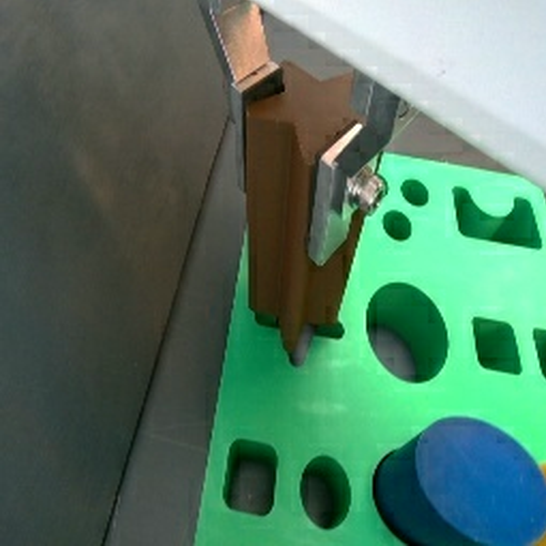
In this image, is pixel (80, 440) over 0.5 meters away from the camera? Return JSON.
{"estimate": false}
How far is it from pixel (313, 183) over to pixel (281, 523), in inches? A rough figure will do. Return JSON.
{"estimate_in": 5}
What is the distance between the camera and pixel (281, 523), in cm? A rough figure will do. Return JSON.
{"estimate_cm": 17}
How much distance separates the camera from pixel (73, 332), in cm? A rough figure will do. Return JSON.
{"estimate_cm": 20}
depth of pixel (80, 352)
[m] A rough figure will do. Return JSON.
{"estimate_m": 0.20}
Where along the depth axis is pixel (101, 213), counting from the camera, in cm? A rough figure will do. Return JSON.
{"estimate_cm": 23}
